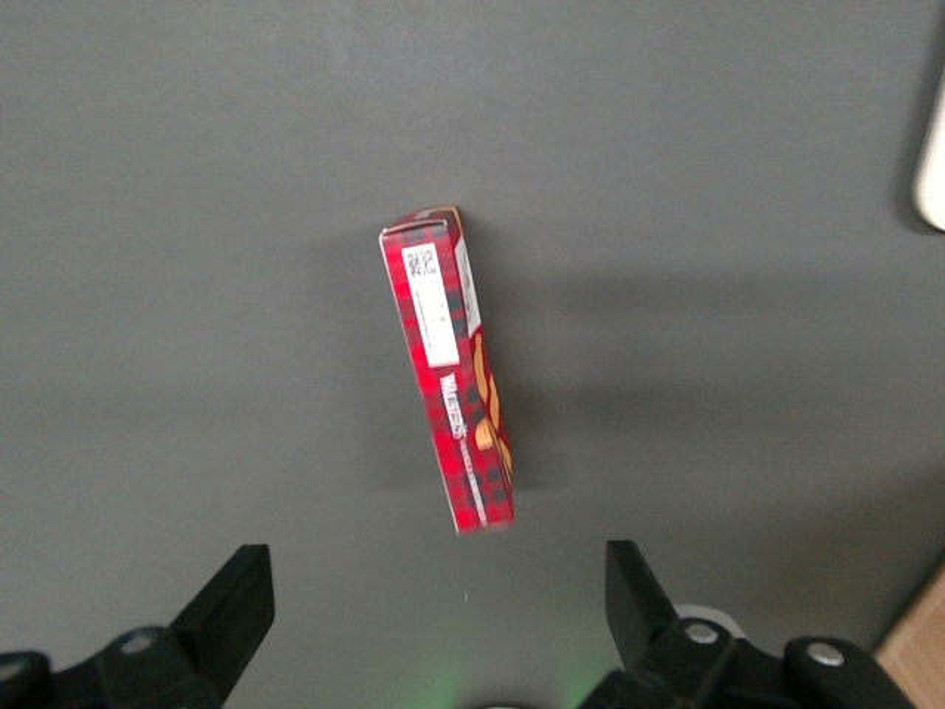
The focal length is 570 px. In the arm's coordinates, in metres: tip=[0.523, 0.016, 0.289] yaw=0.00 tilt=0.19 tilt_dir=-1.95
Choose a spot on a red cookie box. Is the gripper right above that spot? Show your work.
Red cookie box: pixel (446, 387)
Going straight down, the gripper lands at: (485, 300)
Gap right in the image ≈ -0.021 m
Gap up in the image ≈ -0.037 m
Image right, in the arm's axes = (cos(yaw), sin(yaw)) = (cos(0.00), sin(0.00)) = (1.000, 0.000)
Image up, in the arm's axes = (-sin(yaw), cos(yaw)) = (0.000, 1.000)
Move = gap right * image right + gap up * image up = -0.021 * (1.000, 0.000) + (-0.037) * (0.000, 1.000) = (-0.021, -0.037) m
Goal = tip + move = (0.523, 0.016) + (-0.021, -0.037) = (0.502, -0.021) m
Distance to move = sqrt((-0.021)^2 + (-0.037)^2) = 0.043 m
Lined up (within 0.02 m)? 0.043 >= 0.02, so no
